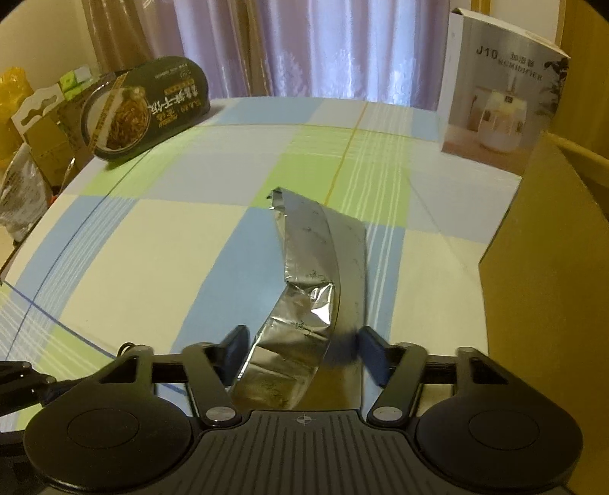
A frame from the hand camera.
The camera sees the spot at (327,374) at a depth of 11 cm.
The depth gap between the spot at (90,334) and the farther spot at (491,129) is 6 cm.
distance from the spot at (262,399) to the spot at (327,374) is roughly 3 cm
The distance from the spot at (315,156) to the spot at (90,334) is 29 cm.
From the viewpoint of this photo, the spot at (180,370) is 8 cm away.
A string stretched from the spot at (180,370) to the spot at (104,305) would measure 19 cm.
Seen from the camera, the spot at (315,156) lies at a depth of 31 cm.
